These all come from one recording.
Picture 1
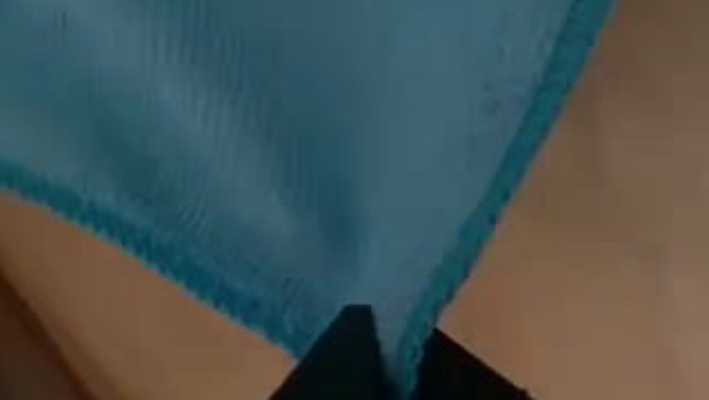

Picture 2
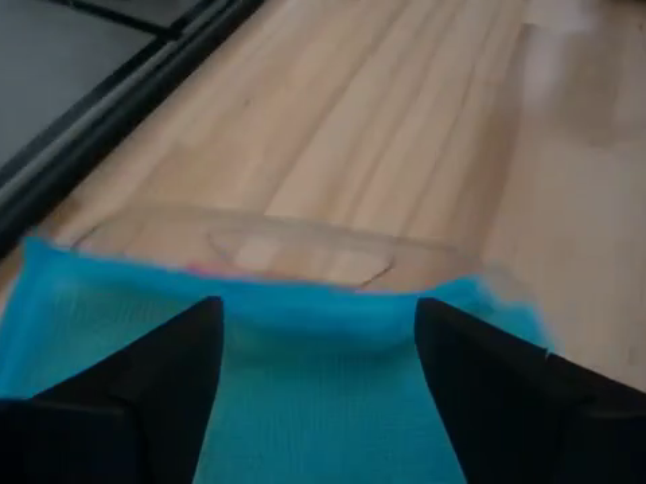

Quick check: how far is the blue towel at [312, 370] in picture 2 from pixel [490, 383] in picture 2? They're about 6.1 in apart.
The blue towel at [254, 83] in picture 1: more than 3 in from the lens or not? Yes.
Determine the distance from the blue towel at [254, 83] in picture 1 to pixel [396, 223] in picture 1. I get 1.5 in.
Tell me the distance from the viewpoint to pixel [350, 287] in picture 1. Approximately 5.7 in.
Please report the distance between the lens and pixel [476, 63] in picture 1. Around 4.9 in.
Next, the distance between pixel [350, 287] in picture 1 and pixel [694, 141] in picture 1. Somewhere around 2.7 in.
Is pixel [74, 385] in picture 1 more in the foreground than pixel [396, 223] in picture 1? No.
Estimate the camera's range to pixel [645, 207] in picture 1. The camera is 5.2 in from pixel [645, 207] in picture 1.
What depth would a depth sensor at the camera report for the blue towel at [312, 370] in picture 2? 8.8 in, roughly.
